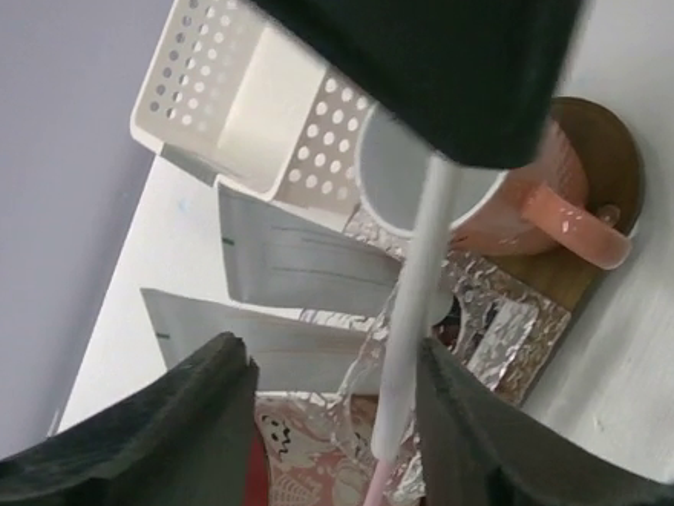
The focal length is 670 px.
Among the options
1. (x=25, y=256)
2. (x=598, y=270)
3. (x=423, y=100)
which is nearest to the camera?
(x=423, y=100)

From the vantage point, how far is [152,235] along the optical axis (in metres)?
0.65

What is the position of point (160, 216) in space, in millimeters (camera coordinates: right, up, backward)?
(-172, 34, -650)

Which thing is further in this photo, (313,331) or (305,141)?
(305,141)

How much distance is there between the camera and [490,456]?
80 millimetres

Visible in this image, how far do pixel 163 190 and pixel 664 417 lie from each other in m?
0.49

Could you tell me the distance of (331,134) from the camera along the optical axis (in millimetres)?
425

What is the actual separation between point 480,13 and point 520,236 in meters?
0.22

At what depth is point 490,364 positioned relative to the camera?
0.28 metres

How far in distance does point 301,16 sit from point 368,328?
0.24 meters

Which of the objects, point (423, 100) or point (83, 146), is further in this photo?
point (83, 146)

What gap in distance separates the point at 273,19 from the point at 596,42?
34.7cm

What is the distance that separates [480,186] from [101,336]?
479 millimetres

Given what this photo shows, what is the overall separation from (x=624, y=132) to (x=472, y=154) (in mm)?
272

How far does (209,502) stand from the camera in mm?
112

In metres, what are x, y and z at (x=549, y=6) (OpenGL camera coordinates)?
(0.021, 0.024, -0.066)

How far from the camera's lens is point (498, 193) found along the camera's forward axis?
0.25 metres

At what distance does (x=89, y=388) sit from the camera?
2.231 ft

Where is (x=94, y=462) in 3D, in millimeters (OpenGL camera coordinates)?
(-29, -25, -78)

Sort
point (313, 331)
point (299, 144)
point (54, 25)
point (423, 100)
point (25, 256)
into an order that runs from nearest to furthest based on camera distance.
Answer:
point (423, 100)
point (313, 331)
point (299, 144)
point (54, 25)
point (25, 256)

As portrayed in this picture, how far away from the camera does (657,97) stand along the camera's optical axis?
0.34 metres

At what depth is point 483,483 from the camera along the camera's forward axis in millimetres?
72

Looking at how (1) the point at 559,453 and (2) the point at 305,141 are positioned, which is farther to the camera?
(2) the point at 305,141
